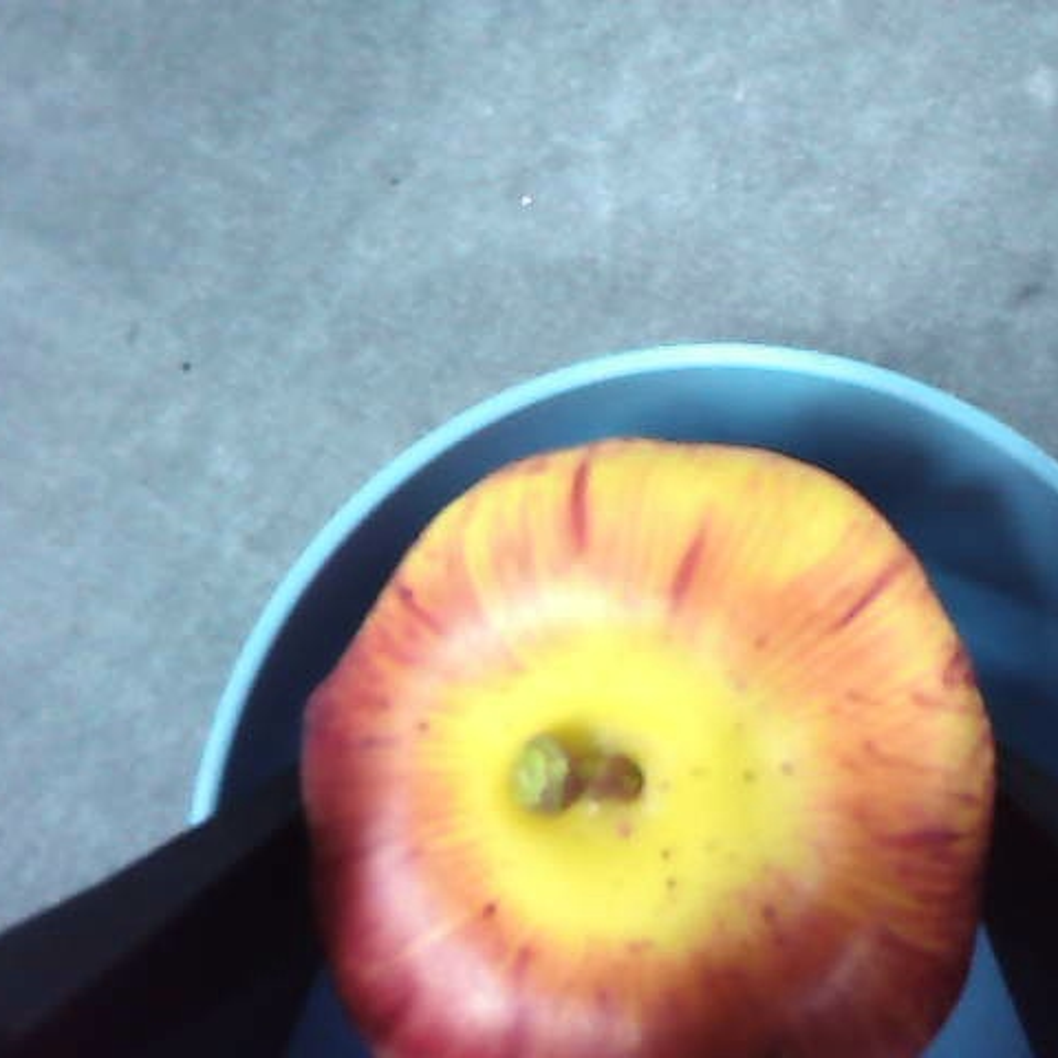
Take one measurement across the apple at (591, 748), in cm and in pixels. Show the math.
True span ≈ 6.4 cm
Edges: (303, 748), (990, 748)
Apparent span = 990 - 303 = 687 px
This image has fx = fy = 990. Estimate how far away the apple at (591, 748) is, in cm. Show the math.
Distance from the camera = focal length × true span / apparent span = 990 × 6.4 / 687 = 9.2 cm
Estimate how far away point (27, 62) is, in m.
0.200
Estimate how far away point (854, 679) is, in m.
0.085
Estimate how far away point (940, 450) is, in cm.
12.4
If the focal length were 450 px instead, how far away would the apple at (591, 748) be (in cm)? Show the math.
Distance from the camera = focal length × true span / apparent span = 450 × 6.4 / 687 = 4.2 cm
